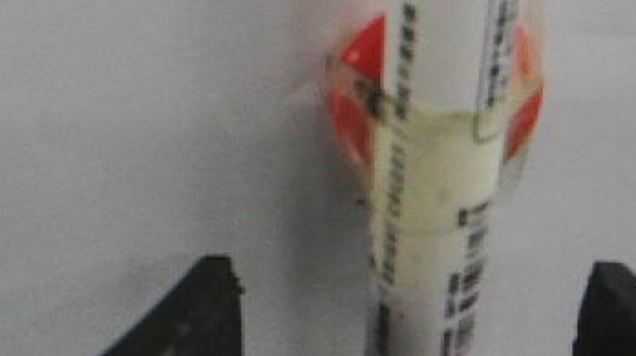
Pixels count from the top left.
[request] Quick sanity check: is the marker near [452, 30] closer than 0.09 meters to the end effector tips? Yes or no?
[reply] yes
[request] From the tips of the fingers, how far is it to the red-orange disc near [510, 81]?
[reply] Around 3.4 centimeters, I'd say.
